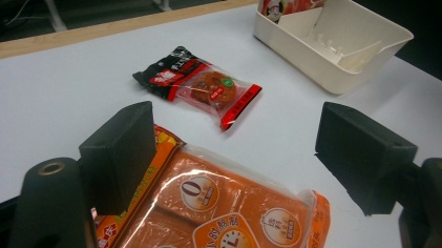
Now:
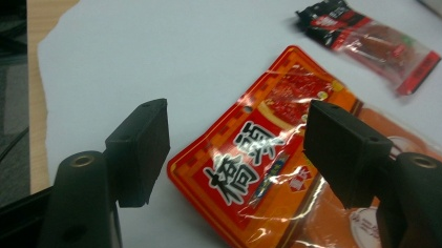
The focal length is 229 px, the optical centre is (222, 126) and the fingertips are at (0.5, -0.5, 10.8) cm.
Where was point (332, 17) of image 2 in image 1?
[173, 70]
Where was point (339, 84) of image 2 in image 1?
[164, 135]
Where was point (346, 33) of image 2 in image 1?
[176, 86]
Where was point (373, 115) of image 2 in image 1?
[185, 158]
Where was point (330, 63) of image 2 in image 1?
[167, 113]
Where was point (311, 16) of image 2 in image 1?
[153, 73]
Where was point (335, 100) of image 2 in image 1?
[157, 152]
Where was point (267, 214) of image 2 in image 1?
out of view
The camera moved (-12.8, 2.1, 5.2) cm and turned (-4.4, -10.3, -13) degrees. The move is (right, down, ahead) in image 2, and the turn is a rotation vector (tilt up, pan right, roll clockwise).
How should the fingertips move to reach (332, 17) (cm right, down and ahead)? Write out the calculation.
Match in image 1: (173, 70)
Lens distortion: small
Without the rotation = (173, 70) rotated by (4.4, 10.3, 13) degrees = (230, 47)
Shift in x = 230 - 332 = -102 px
Pixels from centre = 230 - 222 = 8 px
Depth = (focal length · move right - pixels from centre · move ahead) / shift = (229 · (-12.8) - 8 · 5.2) / (-102) = (-2931.2 - 41.6) / (-102) = -2972.8 / (-102) = 29.1 cm
Right of the camera ≈ 14.1 cm
Down from the camera ≈ -14.0 cm
Offset = (right, down, depth) - fingertips = (14.1, -14.0, 29.1) - (0.5, -0.5, 10.8) = (13.6, -13.5, 18.3) cm
Between the fingers? no
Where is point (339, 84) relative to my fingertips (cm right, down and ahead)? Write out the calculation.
Match in image 1: (164, 135)
Lens distortion: small
Without the rotation = (164, 135) rotated by (4.4, 10.3, 13) degrees = (207, 109)
Shift in x = 207 - 339 = -132 px
Pixels from centre = 207 - 222 = -15 px
Depth = (focal length · move right - pixels from centre · move ahead) / shift = (229 · (-12.8) - (-15) · 5.2) / (-132) = (-2931.2 - (-78)) / (-132) = -2853.2 / (-132) = 21.6 cm
Right of the camera = (x - centre x) · depth / focal length = (339 - 222) · 21.6 / 229 = 11.0 cm
Down from the camera = (y - centre y) · depth / focal length = (84 - 126) · 21.6 / 229 = -4.0 cm
Offset = (right, down, depth) - fingertips = (11.0, -4.0, 21.6) - (0.5, -0.5, 10.8) = (10.5, -3.5, 10.8) cm
Between the fingers? no
